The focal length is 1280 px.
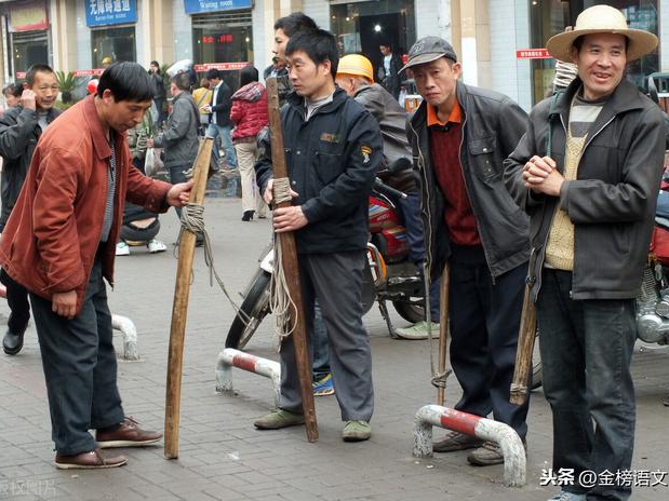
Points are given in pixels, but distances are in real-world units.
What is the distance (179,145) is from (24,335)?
5.84m

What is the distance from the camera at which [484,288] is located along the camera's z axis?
238 inches

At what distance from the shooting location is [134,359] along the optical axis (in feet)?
27.8

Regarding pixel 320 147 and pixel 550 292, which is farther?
pixel 320 147

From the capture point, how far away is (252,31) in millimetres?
32003

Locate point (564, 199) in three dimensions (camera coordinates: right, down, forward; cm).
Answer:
(86, -19, 480)

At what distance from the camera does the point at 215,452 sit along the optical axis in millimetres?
6219

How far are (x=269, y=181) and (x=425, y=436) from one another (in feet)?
4.78

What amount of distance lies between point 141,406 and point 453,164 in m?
2.41

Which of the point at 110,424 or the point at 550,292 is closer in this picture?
the point at 550,292

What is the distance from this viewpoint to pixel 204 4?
33286 millimetres

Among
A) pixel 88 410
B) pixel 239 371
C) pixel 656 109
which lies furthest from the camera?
pixel 239 371

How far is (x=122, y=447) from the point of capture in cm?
633

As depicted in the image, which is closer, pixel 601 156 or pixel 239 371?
pixel 601 156

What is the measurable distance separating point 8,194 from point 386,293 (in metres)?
2.83

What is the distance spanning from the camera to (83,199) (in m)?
5.79

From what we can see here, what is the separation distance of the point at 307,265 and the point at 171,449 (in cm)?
116

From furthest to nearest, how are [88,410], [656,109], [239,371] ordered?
[239,371], [88,410], [656,109]

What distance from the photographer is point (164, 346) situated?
8.97 metres

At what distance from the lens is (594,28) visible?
4776 millimetres

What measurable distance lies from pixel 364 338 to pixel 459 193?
99 cm

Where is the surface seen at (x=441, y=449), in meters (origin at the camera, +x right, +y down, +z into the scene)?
(0.52, 0.96, 6.18)

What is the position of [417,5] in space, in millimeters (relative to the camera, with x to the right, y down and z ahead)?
(1792, -5272, 27498)
